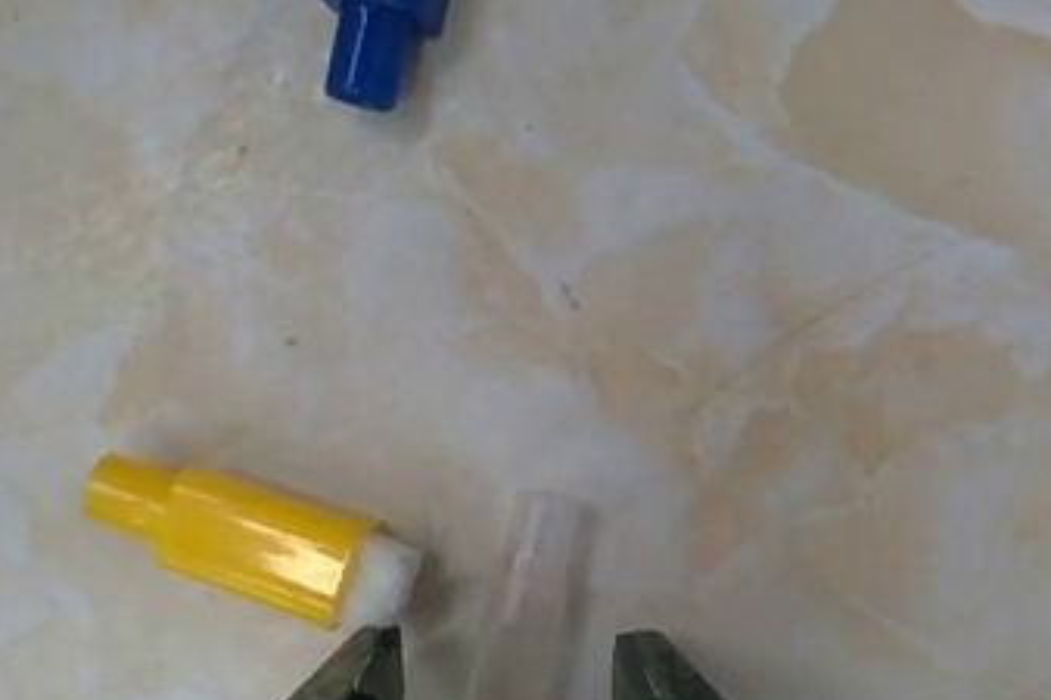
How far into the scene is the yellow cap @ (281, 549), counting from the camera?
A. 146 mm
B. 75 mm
A
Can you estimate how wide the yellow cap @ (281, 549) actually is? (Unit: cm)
1.3 cm.
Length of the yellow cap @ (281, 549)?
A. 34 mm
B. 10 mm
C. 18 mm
A
